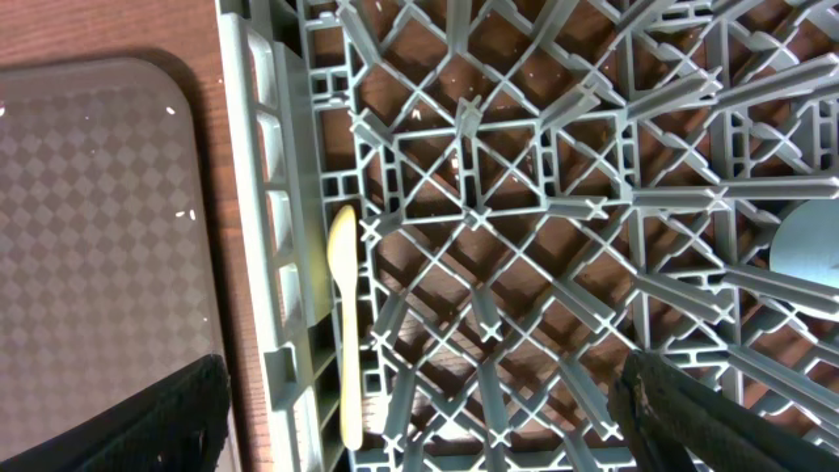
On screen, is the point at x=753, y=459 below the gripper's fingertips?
Yes.
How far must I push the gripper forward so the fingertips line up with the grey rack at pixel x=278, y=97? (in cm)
16.8 cm more.
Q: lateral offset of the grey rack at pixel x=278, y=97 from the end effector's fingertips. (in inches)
Estimate: 3.0 in to the left.
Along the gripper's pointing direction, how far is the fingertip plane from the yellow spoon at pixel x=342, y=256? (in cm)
About 16.3 cm.
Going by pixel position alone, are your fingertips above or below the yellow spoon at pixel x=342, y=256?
In the 2D image, the fingertips are below the yellow spoon at pixel x=342, y=256.
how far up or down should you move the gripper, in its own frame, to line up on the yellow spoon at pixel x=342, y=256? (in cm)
It's 5.2 cm down.
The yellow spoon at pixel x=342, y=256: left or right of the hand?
I'd say left.
